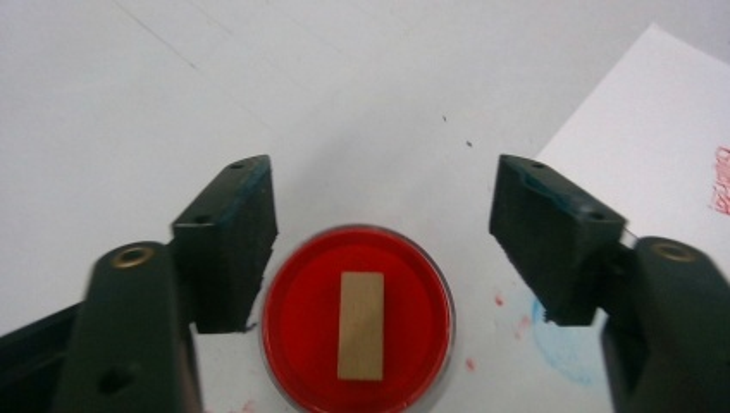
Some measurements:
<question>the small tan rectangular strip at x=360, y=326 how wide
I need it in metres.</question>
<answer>0.015</answer>
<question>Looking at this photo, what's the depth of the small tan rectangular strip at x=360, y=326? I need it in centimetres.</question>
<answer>12.6</answer>
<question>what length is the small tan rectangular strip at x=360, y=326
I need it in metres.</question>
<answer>0.035</answer>
